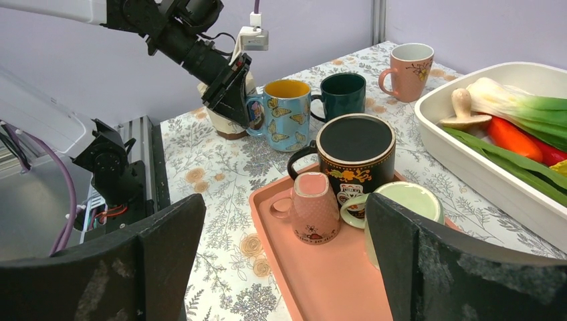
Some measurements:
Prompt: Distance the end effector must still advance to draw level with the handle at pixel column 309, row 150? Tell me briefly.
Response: Roughly 19.5 centimetres ahead of the tips.

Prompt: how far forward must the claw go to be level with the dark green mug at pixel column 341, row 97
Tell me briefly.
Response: Approximately 36.2 centimetres.

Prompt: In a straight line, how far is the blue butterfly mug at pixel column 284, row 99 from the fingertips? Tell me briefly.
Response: 36.6 centimetres, roughly.

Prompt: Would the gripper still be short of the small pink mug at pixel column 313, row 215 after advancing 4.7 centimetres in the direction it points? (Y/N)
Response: Y

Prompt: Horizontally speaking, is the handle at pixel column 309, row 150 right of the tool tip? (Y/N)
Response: Y

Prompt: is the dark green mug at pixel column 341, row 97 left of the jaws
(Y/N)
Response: N

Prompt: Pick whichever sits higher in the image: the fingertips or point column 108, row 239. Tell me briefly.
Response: In the image, the fingertips appear higher than point column 108, row 239.

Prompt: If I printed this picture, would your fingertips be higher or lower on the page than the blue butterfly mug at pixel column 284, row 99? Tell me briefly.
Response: The fingertips are lower in the picture.

